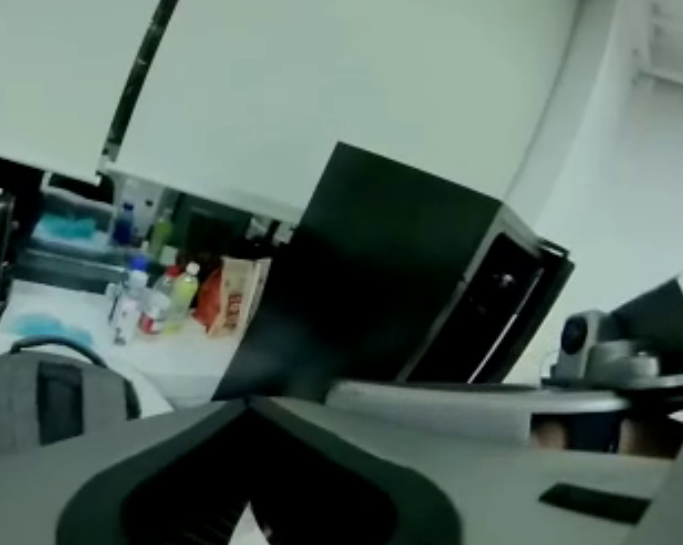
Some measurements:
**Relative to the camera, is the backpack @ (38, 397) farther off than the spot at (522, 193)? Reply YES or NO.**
NO

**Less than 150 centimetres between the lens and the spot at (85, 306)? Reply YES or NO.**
YES

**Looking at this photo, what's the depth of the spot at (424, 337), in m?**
It's about 0.473 metres away.

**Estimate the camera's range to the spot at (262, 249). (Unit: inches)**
Close to 50.0 inches.

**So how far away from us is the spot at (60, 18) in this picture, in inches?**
About 14.5 inches.

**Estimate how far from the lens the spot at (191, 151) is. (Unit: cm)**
67.3 centimetres from the camera.

